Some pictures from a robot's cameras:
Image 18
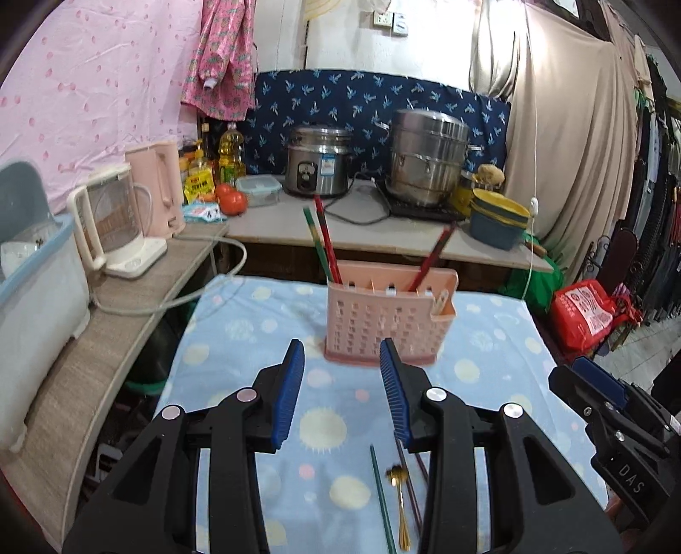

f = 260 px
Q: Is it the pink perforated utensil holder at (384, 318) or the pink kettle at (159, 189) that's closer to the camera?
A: The pink perforated utensil holder
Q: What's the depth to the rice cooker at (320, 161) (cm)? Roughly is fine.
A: 83 cm
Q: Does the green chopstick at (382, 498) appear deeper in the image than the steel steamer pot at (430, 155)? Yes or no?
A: No
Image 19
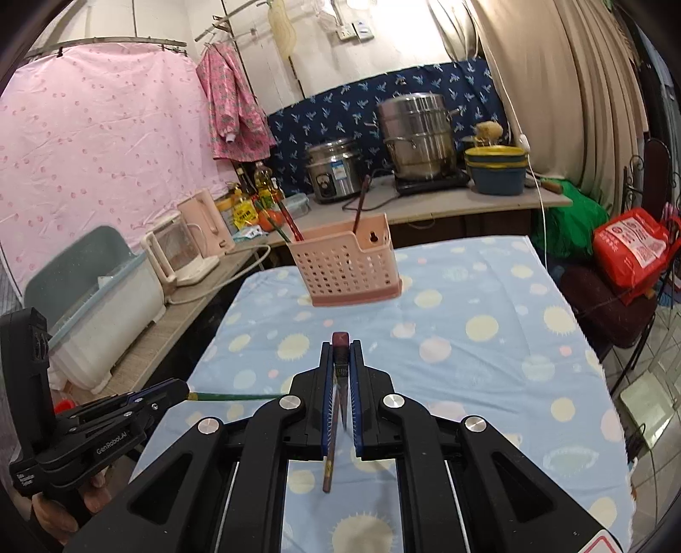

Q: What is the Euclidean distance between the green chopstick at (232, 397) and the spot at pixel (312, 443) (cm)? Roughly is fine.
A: 40 cm
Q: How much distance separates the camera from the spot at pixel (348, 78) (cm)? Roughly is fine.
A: 105 cm
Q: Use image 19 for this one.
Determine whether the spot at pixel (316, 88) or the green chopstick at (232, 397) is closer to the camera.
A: The green chopstick at (232, 397)
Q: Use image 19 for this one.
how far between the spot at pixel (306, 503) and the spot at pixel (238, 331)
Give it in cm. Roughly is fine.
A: 41 cm
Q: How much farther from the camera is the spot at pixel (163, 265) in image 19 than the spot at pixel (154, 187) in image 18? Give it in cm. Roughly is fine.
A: 21 cm
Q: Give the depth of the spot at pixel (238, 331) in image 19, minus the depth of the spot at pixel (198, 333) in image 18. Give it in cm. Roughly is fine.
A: 14 cm
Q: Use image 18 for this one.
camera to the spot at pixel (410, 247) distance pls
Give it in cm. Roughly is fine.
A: 68 cm
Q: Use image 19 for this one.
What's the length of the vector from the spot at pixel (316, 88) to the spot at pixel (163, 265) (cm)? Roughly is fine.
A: 116 cm
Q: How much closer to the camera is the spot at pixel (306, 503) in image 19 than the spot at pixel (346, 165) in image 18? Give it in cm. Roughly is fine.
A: 68 cm
